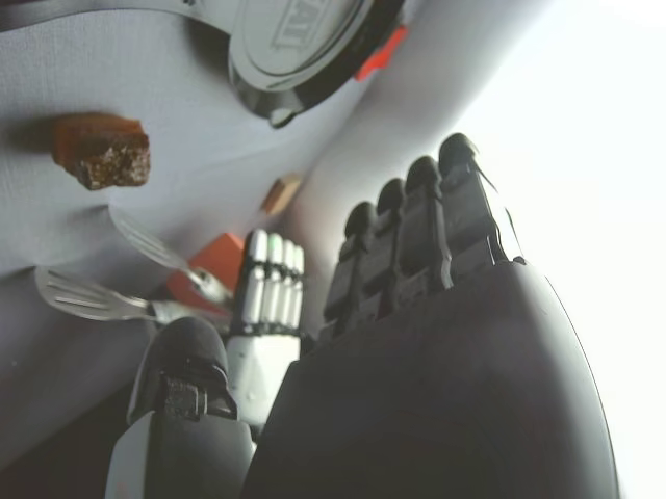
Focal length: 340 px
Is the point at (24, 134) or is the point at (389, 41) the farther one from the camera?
The point at (389, 41).

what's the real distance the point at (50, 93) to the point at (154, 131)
6.7 centimetres.

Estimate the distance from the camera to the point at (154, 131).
21.9 centimetres.

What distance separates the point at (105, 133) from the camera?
16.8 centimetres.

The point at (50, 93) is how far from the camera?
15.3 centimetres.

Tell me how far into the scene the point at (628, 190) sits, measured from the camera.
36.1 centimetres.

